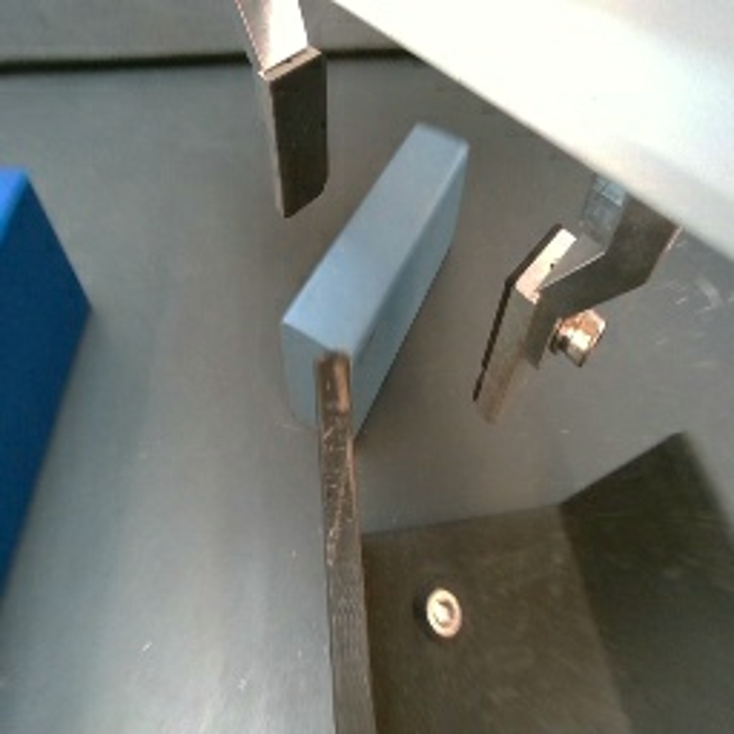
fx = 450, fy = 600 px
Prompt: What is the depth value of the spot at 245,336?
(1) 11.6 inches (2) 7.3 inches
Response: 2

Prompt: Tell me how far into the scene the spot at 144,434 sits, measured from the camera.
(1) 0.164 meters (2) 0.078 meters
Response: 1

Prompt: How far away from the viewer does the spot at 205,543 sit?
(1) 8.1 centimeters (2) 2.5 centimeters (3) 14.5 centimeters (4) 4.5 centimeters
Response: 3

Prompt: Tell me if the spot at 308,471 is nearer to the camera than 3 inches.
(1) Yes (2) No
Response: 2

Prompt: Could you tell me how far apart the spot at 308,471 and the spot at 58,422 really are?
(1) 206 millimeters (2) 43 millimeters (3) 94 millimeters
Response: 3

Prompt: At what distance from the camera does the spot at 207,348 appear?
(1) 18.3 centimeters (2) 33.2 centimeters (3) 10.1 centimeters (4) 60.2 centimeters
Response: 1

